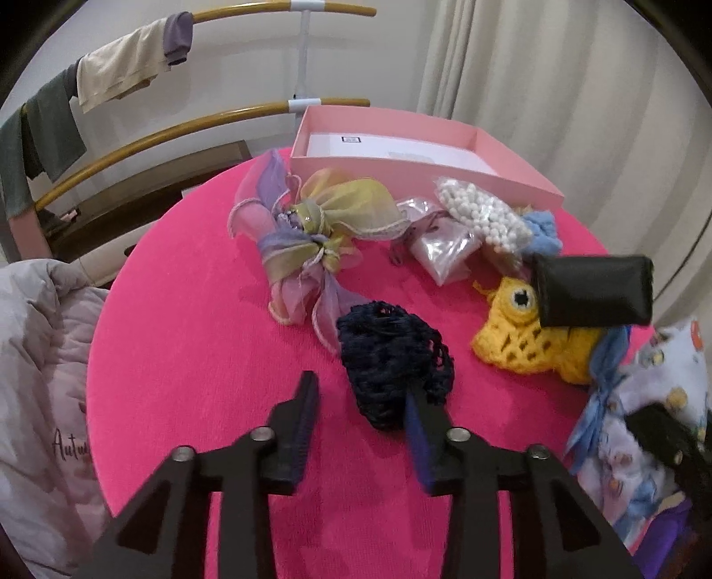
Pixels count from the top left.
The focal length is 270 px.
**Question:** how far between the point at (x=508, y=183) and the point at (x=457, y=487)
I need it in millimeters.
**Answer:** About 268 millimeters.

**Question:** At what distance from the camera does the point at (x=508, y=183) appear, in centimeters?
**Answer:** About 22.4 centimeters.

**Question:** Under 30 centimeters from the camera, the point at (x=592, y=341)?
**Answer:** Yes.

